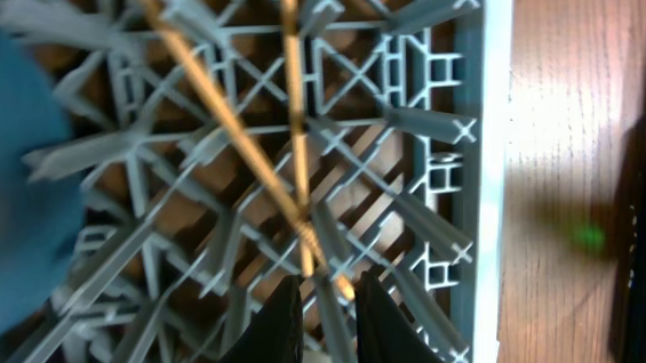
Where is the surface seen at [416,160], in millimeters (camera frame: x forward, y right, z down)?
(236, 60, -14)

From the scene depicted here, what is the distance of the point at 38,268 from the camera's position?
15.8 cm

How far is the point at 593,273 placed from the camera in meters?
0.28

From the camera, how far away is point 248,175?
0.23 m

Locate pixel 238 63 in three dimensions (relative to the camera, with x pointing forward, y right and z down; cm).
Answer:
(20.4, -4.7, -6.6)

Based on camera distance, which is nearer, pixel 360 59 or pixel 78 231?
pixel 78 231

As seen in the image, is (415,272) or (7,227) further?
(415,272)

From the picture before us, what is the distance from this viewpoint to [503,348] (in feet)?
0.95

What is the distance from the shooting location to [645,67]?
25.0cm

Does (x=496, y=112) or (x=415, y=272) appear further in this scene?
(x=415, y=272)

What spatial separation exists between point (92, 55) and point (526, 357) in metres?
0.36

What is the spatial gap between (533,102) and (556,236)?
0.335ft

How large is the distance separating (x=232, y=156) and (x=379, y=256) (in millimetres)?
114

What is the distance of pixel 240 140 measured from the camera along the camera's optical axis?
20.8 centimetres

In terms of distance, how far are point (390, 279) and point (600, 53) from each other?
20.6cm

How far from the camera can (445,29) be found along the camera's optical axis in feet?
0.72

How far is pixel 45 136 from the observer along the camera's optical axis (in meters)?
0.15

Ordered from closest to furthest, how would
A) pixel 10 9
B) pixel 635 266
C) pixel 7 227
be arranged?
pixel 10 9 → pixel 7 227 → pixel 635 266

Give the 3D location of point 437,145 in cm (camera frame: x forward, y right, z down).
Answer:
(23.4, 7.2, -2.3)

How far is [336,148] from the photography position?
0.732ft

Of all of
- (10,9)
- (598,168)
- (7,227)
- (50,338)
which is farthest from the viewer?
(598,168)

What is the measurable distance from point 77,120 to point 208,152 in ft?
0.24

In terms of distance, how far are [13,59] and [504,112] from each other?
23.6cm
